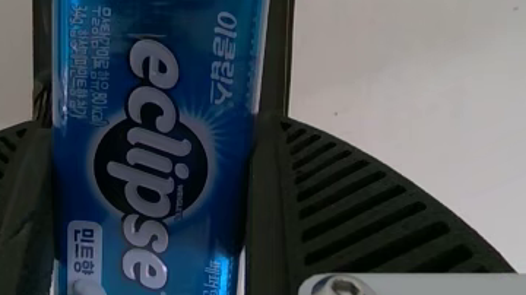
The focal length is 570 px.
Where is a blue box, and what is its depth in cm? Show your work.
Pixel: (157, 50)
Edge pixels: (53, 157), (246, 164)
Apparent size = sqrt((246 - 53)**2 + (164 - 157)**2) = 193 px
True size ~ 3.7 cm
Distance from the camera = focal length * true size / apparent size = 570 * 3.7 / 193 = 10.9 cm
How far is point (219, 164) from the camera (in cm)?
11.0
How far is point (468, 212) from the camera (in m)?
0.17
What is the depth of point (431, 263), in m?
0.08
